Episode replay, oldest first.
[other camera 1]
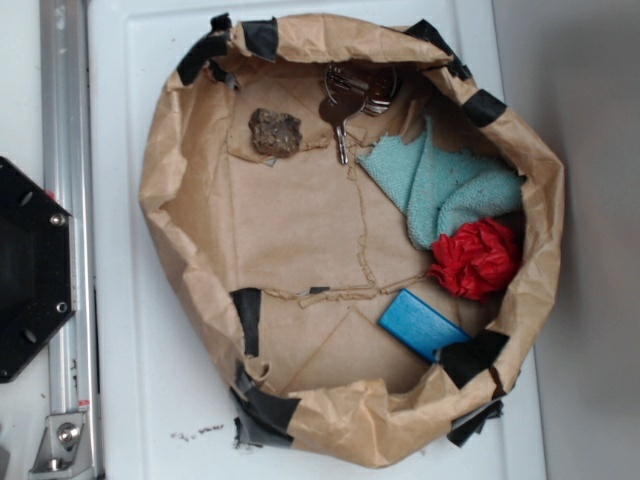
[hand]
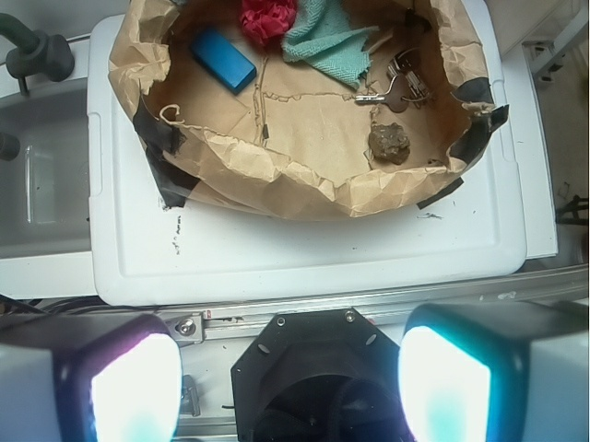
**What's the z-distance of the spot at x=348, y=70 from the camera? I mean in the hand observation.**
28.3cm

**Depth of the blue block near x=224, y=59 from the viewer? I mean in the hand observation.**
28.1cm

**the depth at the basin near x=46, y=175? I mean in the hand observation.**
30.5cm

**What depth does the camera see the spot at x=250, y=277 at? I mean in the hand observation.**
28.7cm

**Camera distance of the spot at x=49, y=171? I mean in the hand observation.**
30.5cm

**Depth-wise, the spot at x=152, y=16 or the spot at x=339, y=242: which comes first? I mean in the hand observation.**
the spot at x=152, y=16

